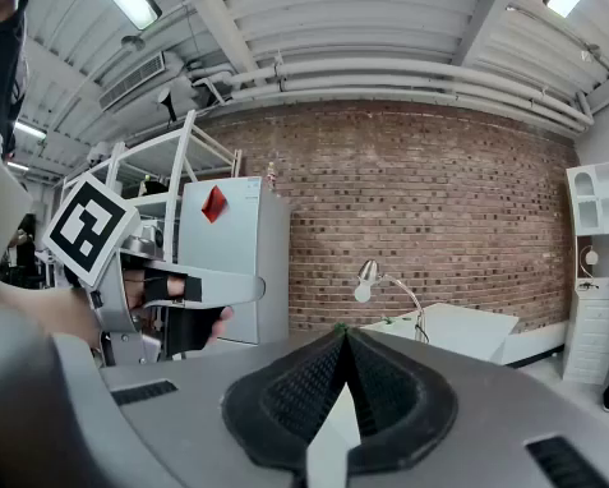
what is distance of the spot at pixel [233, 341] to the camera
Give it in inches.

Looks like 38.3 in.

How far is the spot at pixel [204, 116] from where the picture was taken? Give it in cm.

188.3 cm.

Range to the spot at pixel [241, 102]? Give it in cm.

The camera is 171.5 cm from the spot at pixel [241, 102].

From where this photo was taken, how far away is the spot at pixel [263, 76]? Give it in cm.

Looks like 126.1 cm.

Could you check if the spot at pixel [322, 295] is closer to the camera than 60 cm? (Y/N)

N.

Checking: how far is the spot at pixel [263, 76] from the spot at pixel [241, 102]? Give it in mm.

Roughly 558 mm in a straight line.

